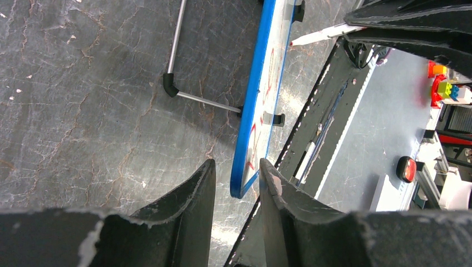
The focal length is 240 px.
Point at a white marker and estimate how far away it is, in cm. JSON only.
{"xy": [337, 30], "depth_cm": 21.3}
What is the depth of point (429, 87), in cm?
72.6
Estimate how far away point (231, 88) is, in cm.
30.7
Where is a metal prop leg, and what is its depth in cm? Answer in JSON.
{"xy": [171, 89], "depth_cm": 25.8}
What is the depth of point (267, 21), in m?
0.120
